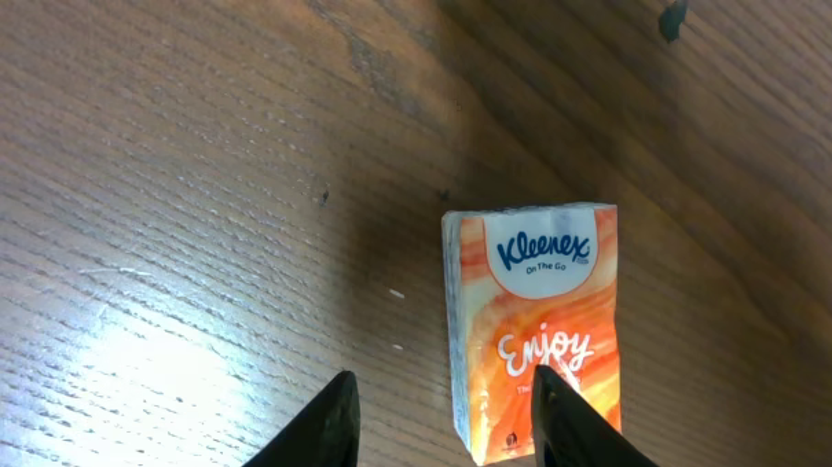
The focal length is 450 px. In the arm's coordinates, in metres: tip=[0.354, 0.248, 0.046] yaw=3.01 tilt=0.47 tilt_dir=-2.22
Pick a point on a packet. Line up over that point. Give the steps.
Packet: pixel (530, 256)
Going straight down, the gripper lands at: (395, 347)
Error right in the picture ≈ 0.034 m
Error up in the picture ≈ 0.032 m
Picture right, in the arm's axes = (cos(yaw), sin(yaw)) = (cos(3.01), sin(3.01)) = (-0.991, 0.131)
Picture up, in the arm's axes = (-sin(yaw), cos(yaw)) = (-0.131, -0.991)
Move = error right × picture right + error up × picture up = 0.034 × (-0.991, 0.131) + 0.032 × (-0.131, -0.991) = (-0.038, -0.027) m
New position = tip + move = (0.354, 0.248) + (-0.038, -0.027) = (0.316, 0.221) m
Length of the move = √((-0.038)² + (-0.027)²) = 0.047 m
Lined up before the move (within 0.02 m)? 0.047 ≥ 0.02, so no
